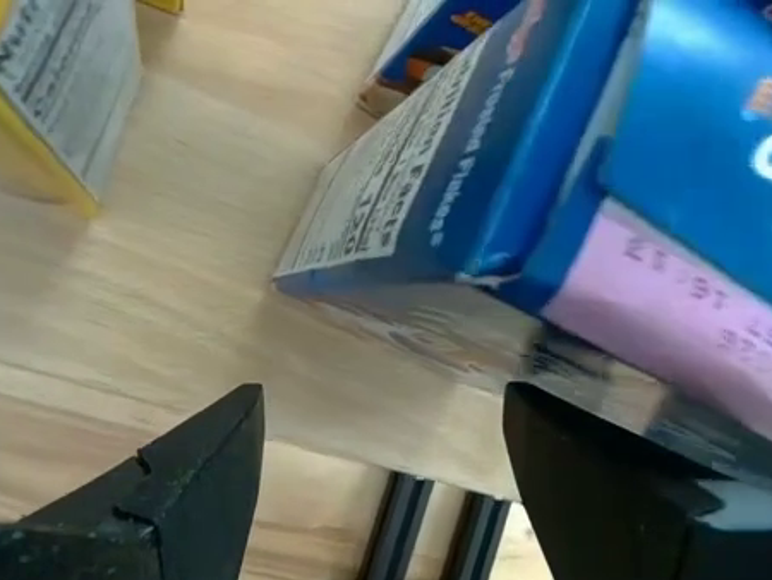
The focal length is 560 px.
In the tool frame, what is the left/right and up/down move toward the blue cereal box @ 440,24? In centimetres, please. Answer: Right by 1.1 centimetres, up by 7.1 centimetres.
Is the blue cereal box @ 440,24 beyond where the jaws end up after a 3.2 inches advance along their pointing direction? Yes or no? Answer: No.
